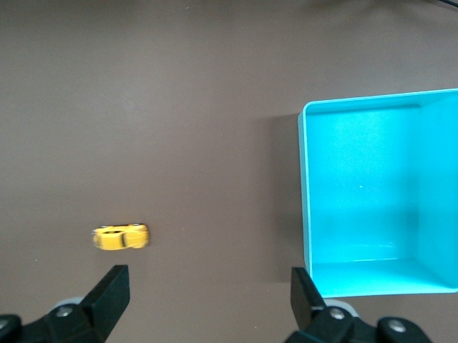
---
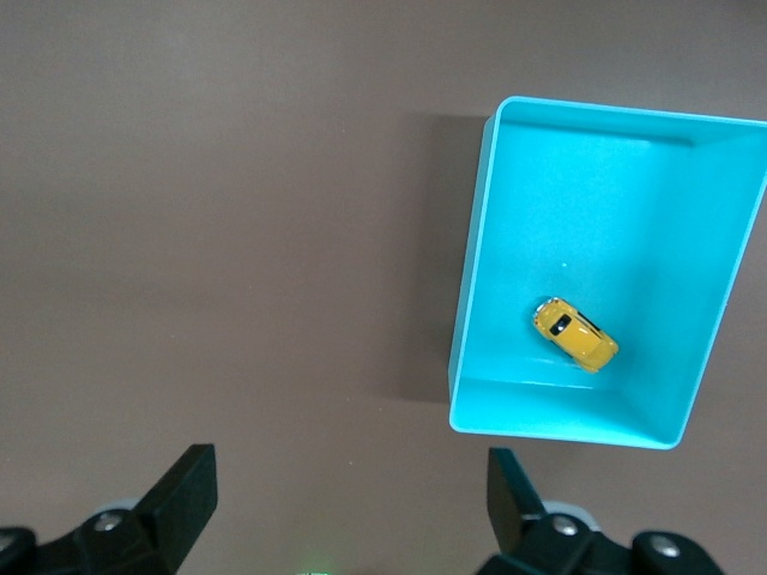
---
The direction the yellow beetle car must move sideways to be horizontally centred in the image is left.
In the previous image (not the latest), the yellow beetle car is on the left.
